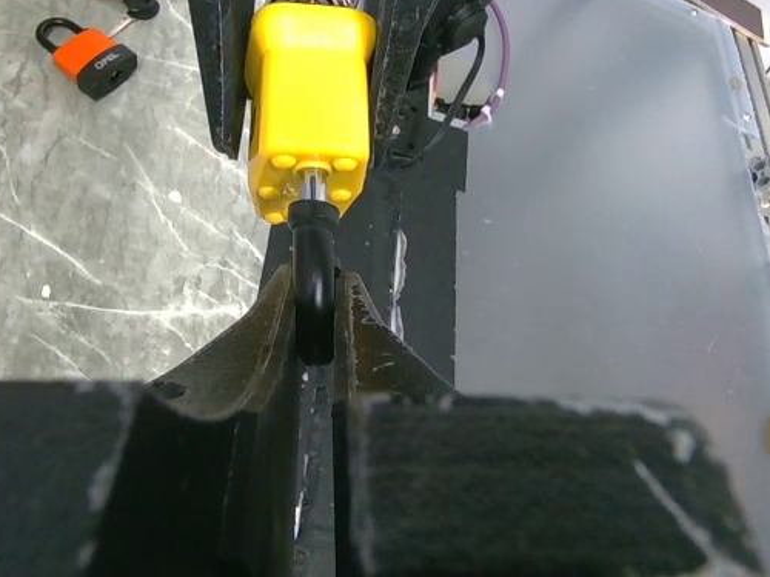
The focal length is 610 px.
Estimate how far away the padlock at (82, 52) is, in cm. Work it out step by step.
Actual span ~ 4.1 cm
Opposite edges: (64, 71), (102, 33)
Apparent span = sqrt((102 - 64)**2 + (71 - 33)**2) = 54 px
Depth = focal length * actual span / apparent span = 610 * 4.1 / 54 = 46.3 cm
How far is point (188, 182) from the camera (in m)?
0.445
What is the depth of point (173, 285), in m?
0.410
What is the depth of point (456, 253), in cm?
49.8
